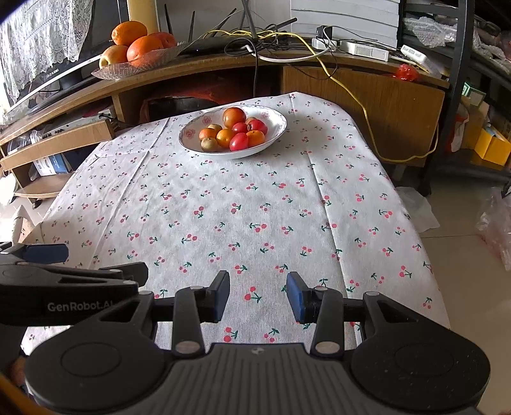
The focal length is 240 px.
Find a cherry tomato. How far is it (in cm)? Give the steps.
Location: (256, 124)
Opposite edges: (248, 122), (267, 129)
Span in pixels = √((267 − 248)² + (129 − 122)²) = 20 px
Physical span ≈ 3.3 cm
Depth = focal length × physical span / span in pixels = 240 × 3.3 / 20 = 39.6 cm
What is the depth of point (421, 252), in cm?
22.1
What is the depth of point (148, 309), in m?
0.075
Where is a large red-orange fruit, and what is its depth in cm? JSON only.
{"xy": [126, 36], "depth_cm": 37.1}
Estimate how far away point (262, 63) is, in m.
0.426
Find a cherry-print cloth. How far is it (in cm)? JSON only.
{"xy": [315, 206], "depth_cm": 28.3}
